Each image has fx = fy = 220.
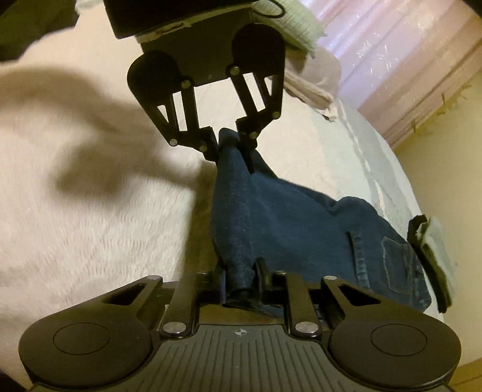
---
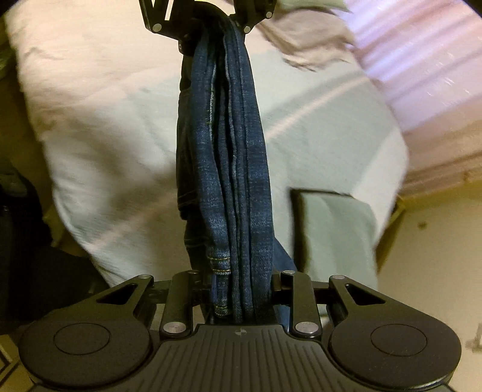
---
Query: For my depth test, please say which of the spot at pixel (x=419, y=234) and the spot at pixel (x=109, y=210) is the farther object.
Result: Ranking the spot at pixel (x=419, y=234) and the spot at pixel (x=109, y=210) by depth, the farther comes out as the spot at pixel (x=419, y=234).
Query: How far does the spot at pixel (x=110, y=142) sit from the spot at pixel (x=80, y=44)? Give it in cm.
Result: As the crow flies, the spot at pixel (x=80, y=44) to the spot at pixel (x=110, y=142) is 36.2 cm.
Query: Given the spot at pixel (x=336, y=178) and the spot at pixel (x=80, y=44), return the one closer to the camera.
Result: Of the spot at pixel (x=336, y=178) and the spot at pixel (x=80, y=44), the shallower in depth is the spot at pixel (x=80, y=44).
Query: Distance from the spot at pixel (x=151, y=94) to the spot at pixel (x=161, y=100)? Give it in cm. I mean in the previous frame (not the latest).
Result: As the crow flies, the spot at pixel (x=161, y=100) to the spot at pixel (x=151, y=94) is 1.0 cm.
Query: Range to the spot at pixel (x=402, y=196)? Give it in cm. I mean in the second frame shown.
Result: Judging by eye, the spot at pixel (x=402, y=196) is 163.7 cm from the camera.
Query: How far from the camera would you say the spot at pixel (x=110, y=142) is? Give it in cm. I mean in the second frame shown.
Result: The range from the camera to the spot at pixel (x=110, y=142) is 40.0 cm.
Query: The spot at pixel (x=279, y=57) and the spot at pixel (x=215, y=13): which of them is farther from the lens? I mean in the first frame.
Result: In terms of distance to the camera, between the spot at pixel (x=279, y=57) and the spot at pixel (x=215, y=13) the larger belongs to the spot at pixel (x=279, y=57).
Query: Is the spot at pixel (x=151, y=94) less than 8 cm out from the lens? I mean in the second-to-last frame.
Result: no
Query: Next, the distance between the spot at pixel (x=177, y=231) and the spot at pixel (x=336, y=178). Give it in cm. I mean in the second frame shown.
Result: The estimated distance from the spot at pixel (x=336, y=178) to the spot at pixel (x=177, y=231) is 51.8 cm.
